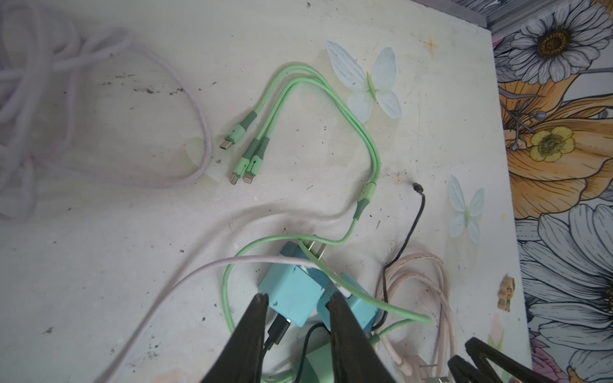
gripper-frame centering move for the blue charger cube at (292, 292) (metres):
left 0.003; down 0.049
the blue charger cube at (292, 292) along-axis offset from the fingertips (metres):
0.046
